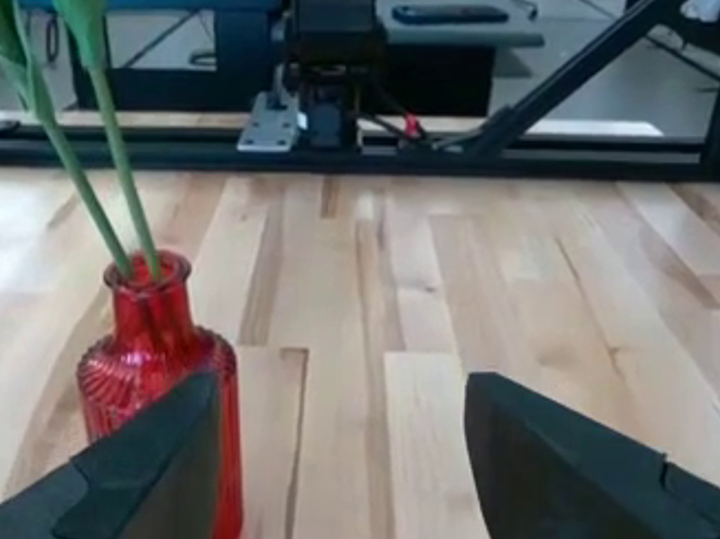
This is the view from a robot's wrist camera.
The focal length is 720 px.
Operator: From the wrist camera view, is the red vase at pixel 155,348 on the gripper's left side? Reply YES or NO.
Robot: YES
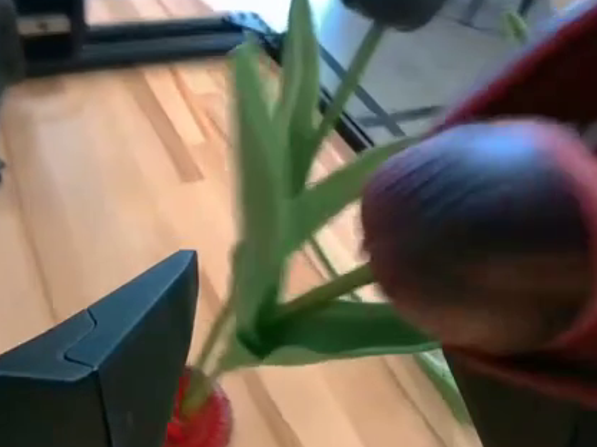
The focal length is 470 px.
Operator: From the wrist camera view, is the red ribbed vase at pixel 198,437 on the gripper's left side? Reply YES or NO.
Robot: YES
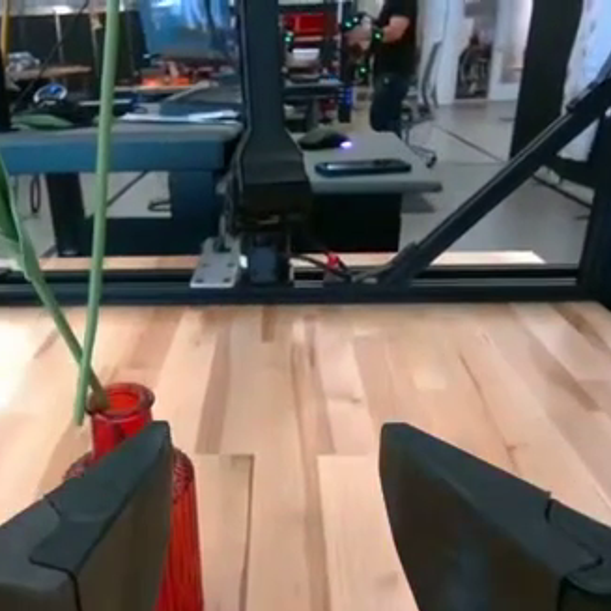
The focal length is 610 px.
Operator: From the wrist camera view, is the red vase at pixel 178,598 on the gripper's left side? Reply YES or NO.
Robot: YES
